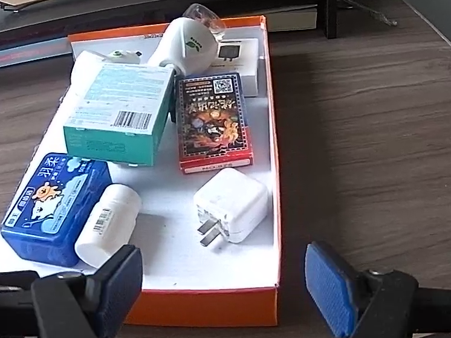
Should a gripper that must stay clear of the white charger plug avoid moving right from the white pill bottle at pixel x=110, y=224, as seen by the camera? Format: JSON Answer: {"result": "yes"}
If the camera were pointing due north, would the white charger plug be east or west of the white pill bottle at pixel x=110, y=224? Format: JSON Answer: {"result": "east"}
